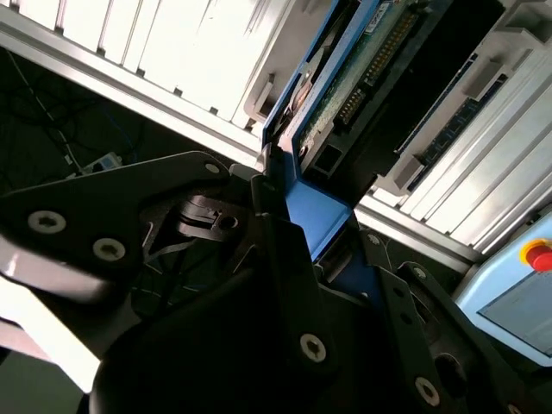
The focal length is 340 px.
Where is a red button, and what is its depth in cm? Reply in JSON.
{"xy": [539, 256], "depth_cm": 37.5}
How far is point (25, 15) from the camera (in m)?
0.31
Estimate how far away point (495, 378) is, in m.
0.09
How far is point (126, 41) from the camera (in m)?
0.32
